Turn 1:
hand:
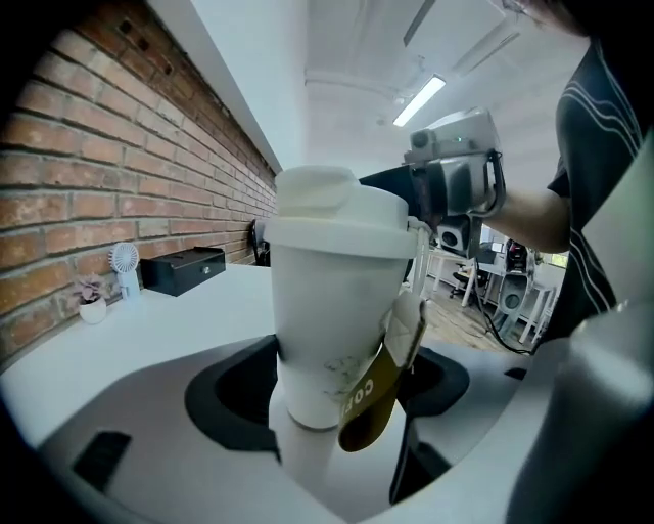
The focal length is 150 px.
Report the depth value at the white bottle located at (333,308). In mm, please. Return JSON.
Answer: {"value_mm": 65}
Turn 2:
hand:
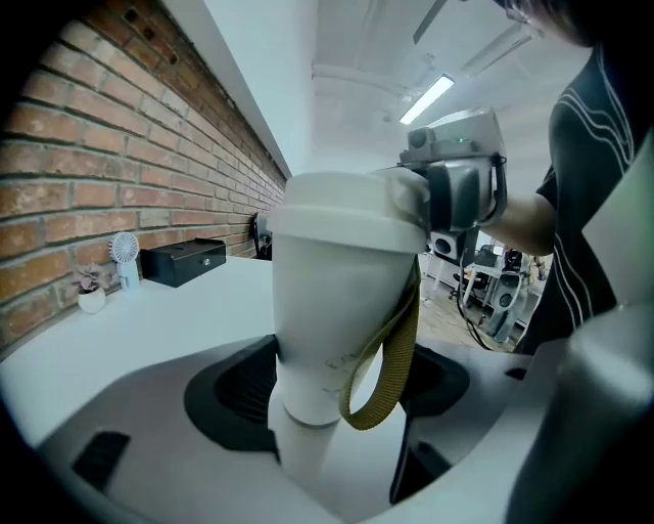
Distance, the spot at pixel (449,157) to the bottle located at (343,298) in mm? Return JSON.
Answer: {"value_mm": 146}
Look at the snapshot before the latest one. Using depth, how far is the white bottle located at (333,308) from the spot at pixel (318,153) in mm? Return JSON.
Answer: {"value_mm": 2929}
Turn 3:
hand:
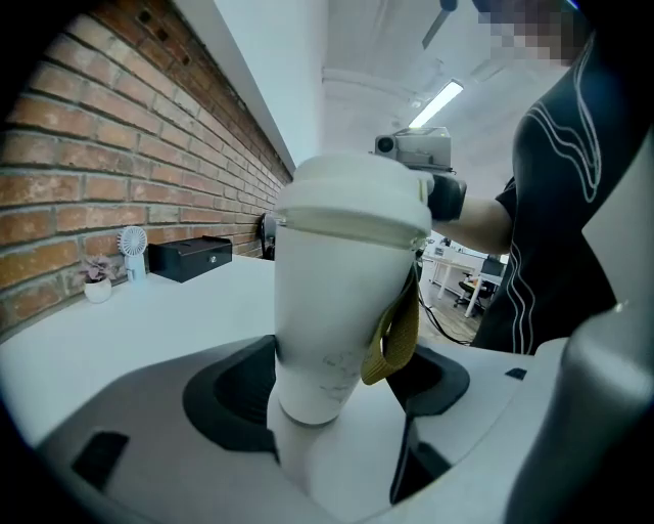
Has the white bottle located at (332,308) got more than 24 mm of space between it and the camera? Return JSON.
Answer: {"value": true}
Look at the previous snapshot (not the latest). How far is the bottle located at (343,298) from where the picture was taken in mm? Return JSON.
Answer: {"value_mm": 71}
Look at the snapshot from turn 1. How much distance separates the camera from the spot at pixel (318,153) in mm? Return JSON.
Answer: {"value_mm": 2317}
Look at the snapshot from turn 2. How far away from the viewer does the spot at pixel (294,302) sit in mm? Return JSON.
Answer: {"value_mm": 80}
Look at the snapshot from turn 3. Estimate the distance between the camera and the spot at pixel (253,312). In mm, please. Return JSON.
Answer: {"value_mm": 269}
